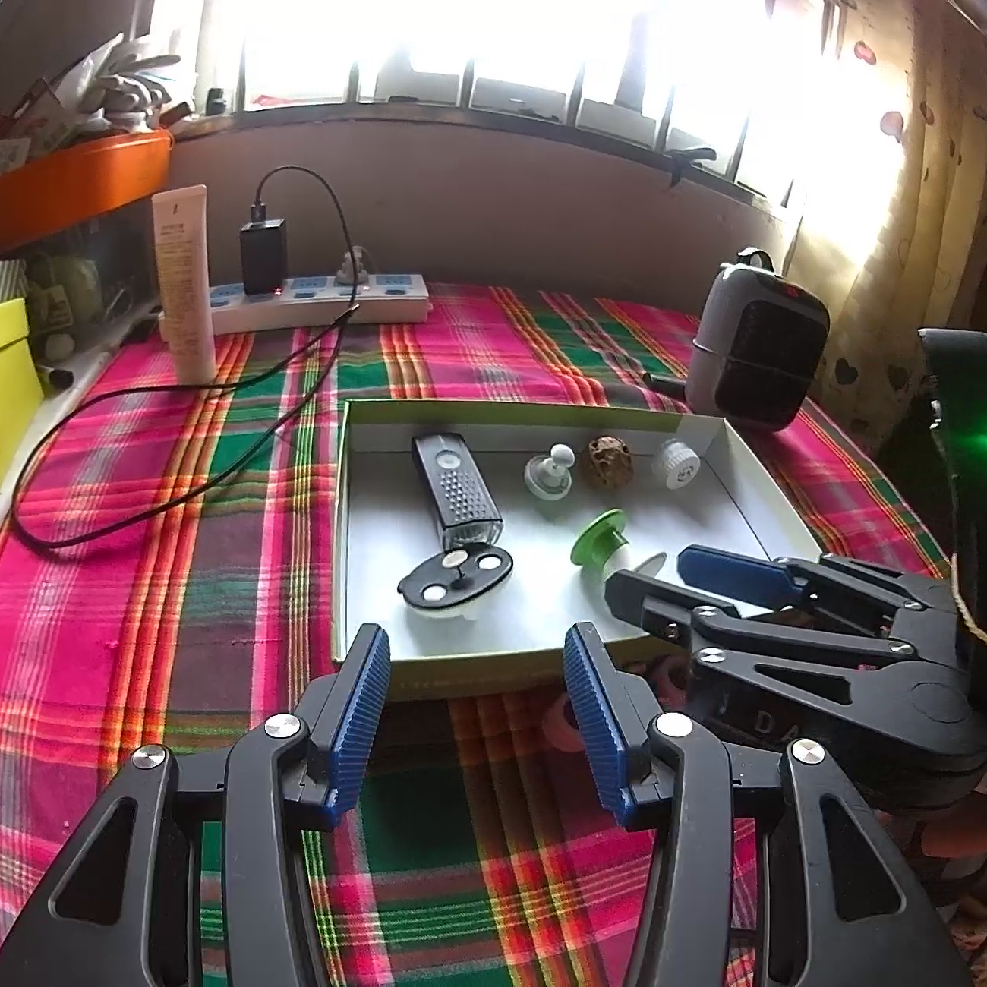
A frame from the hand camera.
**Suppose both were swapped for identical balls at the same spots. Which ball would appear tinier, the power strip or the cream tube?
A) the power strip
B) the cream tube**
A

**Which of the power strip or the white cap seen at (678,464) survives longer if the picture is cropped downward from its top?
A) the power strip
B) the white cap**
B

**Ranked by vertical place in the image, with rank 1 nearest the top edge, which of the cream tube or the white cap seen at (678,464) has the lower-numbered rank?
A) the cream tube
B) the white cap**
A

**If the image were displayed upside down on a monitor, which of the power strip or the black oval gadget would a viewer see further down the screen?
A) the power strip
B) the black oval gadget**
A

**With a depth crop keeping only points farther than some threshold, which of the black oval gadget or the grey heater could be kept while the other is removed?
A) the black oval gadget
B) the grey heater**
B

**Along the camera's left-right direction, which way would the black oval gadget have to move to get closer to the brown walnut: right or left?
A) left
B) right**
B

